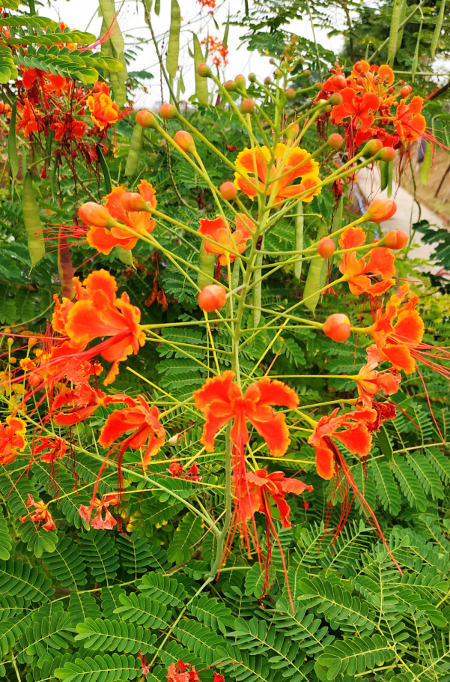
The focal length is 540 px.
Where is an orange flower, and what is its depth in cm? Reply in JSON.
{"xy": [99, 321], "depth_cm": 28.5}
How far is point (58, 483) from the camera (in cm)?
41.8
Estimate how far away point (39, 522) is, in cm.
39.6
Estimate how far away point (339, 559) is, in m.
0.417
